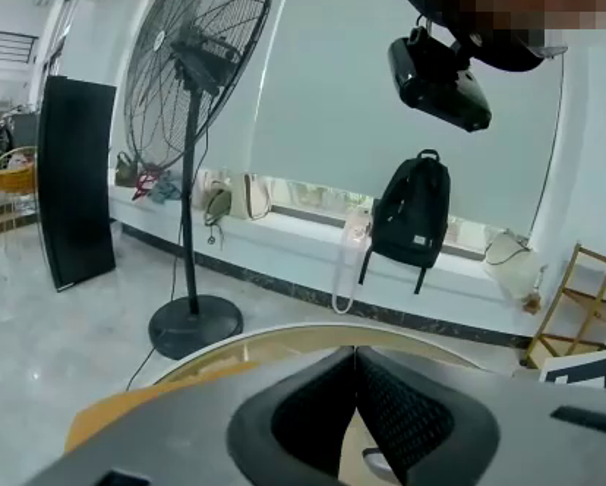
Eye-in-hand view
Point to the standing fan. Answer "none" if you can't see it. (192,57)
Give the pixel coordinates of the black backpack. Answer "none" if you can't see it. (409,217)
